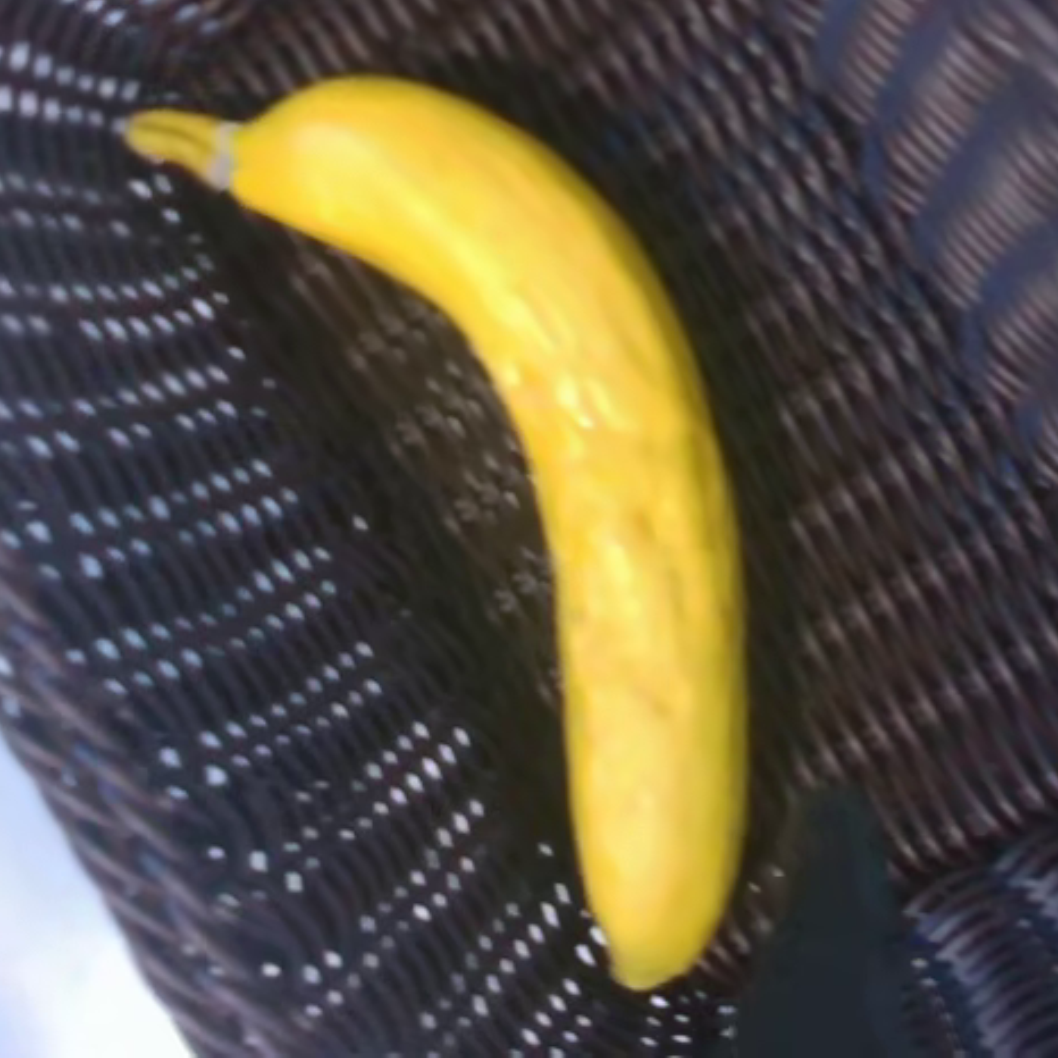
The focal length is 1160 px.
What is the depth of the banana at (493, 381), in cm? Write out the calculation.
True size: about 17.5 cm
Opposite edges: (320, 84), (745, 812)
Apparent size = sqrt((745 - 320)^2 + (812 - 84)^2) = 843 px
Depth = focal length * true size / apparent size = 1160 * 17.5 / 843 = 24.1 cm
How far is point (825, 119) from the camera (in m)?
0.257
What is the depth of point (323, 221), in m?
0.243
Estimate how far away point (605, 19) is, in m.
0.263
